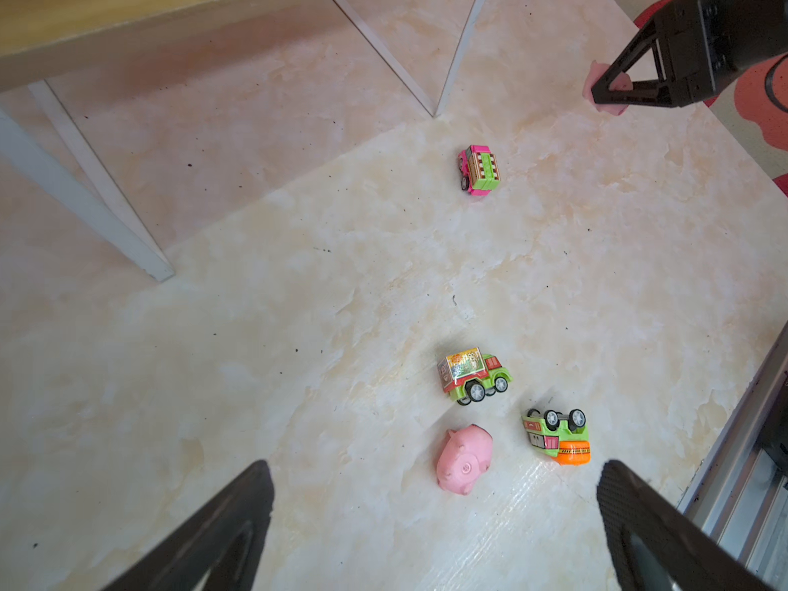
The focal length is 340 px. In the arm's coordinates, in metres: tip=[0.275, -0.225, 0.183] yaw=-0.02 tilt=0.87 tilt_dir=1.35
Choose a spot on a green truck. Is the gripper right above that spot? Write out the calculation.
Green truck: at (472, 375)
Where the gripper would land: (382, 446)
Gap right in the picture ≈ 0.064 m
Gap up in the picture ≈ 0.046 m
Picture right, in the arm's axes = (cos(yaw), sin(yaw)) = (cos(-0.02), sin(-0.02)) = (1.000, -0.020)
Picture up, in the arm's axes = (-sin(yaw), cos(yaw)) = (0.020, 1.000)
Move = gap right · picture right + gap up · picture up = 0.064 · (1.000, -0.020) + 0.046 · (0.020, 1.000) = (0.065, 0.045) m
Goal = tip + move = (0.275, -0.225) + (0.065, 0.045) = (0.340, -0.180) m
Length of the move = √(0.065² + 0.045²) = 0.079 m
Lined up (within 0.02 m)? 0.079 ≥ 0.02, so no
